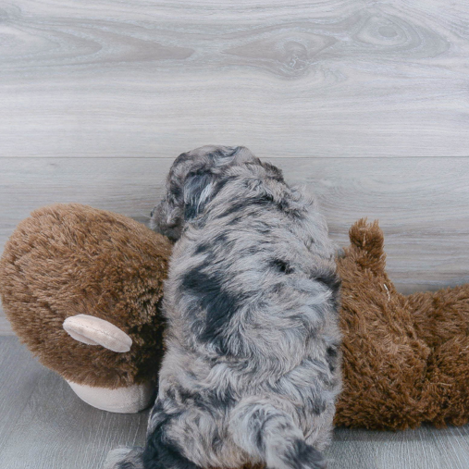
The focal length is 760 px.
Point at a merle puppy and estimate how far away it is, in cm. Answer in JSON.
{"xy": [240, 327], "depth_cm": 57.4}
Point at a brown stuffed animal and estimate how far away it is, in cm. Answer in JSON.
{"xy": [382, 329], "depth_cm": 66.3}
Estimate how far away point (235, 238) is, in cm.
59.8
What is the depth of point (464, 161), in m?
0.752
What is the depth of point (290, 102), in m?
0.733
